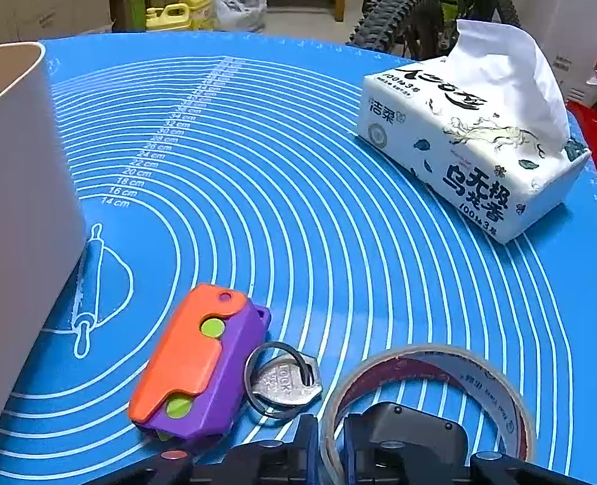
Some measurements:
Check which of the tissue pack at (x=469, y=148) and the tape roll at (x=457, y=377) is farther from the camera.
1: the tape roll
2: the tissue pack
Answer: 2
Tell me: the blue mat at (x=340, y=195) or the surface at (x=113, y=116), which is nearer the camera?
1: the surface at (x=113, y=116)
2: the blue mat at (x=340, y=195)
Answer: 2
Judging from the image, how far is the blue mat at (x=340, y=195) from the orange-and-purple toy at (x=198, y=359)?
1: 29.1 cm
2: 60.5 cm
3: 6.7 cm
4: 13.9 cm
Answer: 4
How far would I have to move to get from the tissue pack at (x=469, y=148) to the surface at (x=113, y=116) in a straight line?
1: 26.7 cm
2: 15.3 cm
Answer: 1
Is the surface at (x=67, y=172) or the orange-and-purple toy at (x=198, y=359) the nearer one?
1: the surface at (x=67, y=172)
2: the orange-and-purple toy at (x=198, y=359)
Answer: 2
